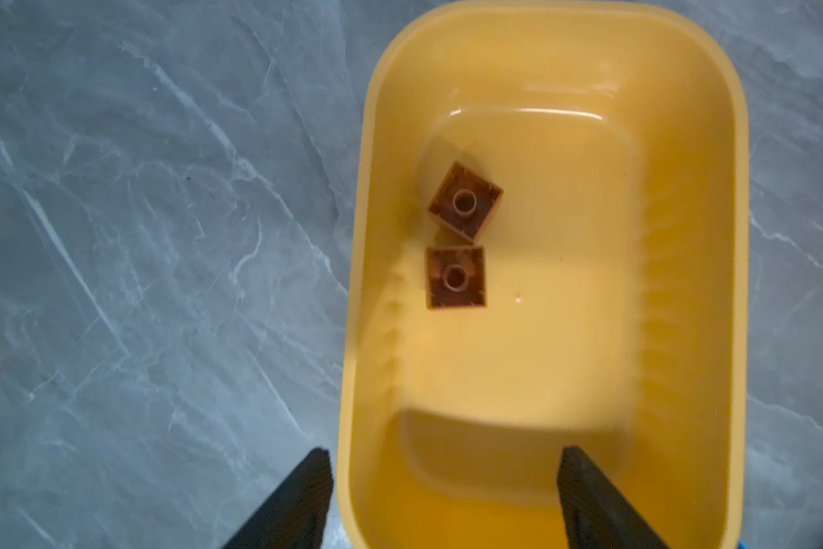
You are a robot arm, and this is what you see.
the reddish-brown lego at (463, 205) grip opening: 3.3 cm
